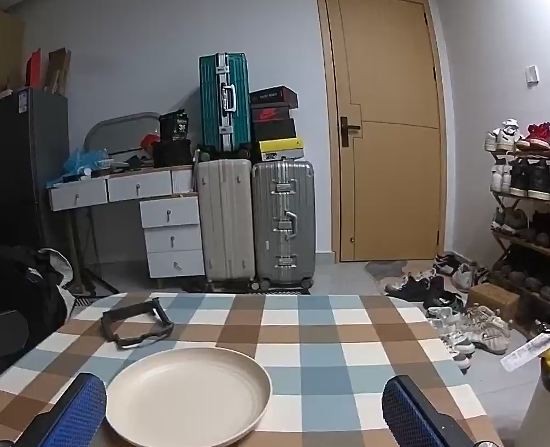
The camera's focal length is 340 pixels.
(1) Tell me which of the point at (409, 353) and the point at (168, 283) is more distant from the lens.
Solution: point at (168, 283)
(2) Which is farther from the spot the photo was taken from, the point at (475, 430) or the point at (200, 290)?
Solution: point at (200, 290)
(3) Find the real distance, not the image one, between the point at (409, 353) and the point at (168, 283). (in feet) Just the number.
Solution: 6.0
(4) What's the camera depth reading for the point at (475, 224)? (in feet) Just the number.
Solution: 7.1
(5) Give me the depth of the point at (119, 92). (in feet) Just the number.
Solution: 7.2
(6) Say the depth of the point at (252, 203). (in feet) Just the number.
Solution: 6.3
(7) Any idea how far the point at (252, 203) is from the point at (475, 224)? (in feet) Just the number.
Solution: 5.3
